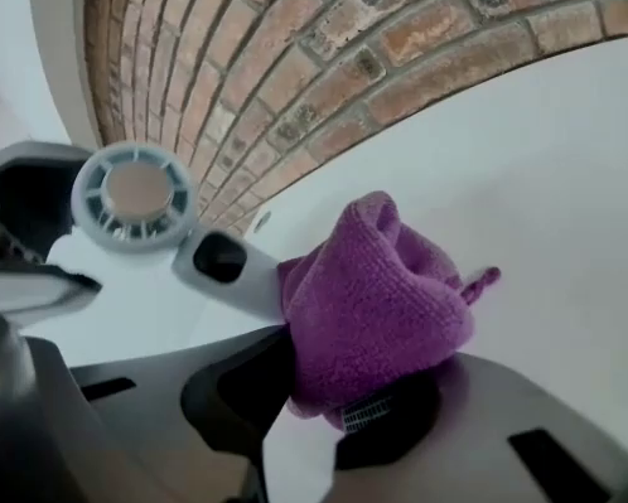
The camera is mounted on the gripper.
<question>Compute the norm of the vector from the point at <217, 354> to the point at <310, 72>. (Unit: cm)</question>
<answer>Roughly 31.7 centimeters in a straight line.</answer>
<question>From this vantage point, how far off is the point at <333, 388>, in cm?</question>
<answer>Approximately 7.7 centimeters.</answer>
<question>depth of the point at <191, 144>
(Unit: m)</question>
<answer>0.391 meters, roughly.</answer>
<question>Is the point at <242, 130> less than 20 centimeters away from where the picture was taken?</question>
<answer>Nope</answer>
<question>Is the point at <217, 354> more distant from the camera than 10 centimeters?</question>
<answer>Nope</answer>
